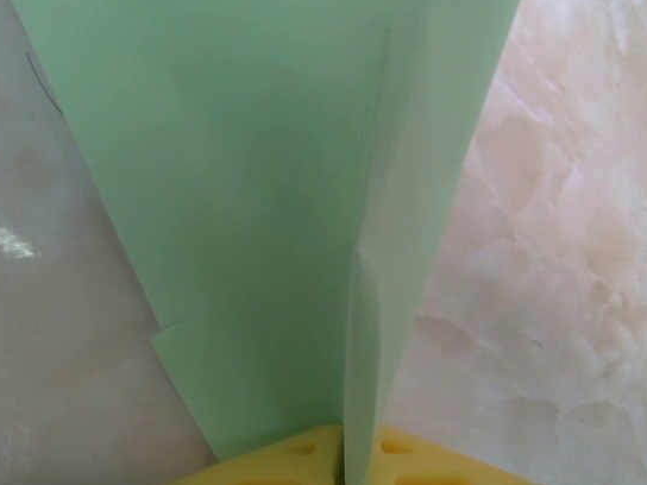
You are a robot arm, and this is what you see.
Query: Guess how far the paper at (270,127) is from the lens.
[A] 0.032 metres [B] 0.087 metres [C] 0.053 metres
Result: B
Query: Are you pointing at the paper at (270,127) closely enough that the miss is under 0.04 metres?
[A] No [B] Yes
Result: A
